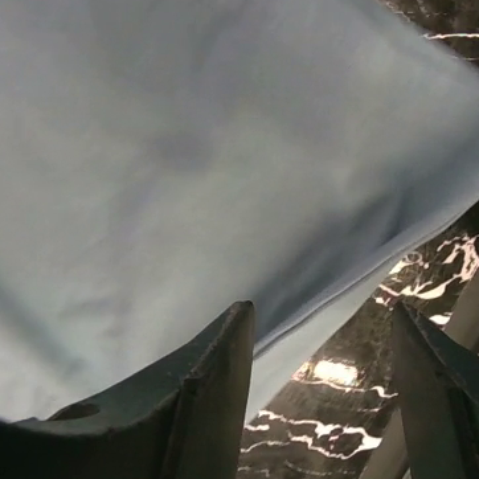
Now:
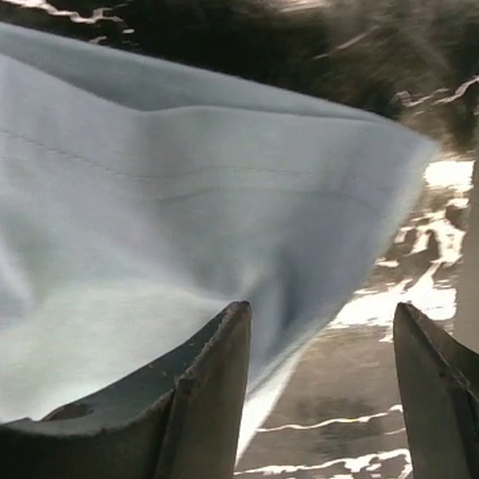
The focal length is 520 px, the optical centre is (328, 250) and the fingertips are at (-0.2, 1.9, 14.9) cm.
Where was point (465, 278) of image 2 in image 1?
[461, 301]
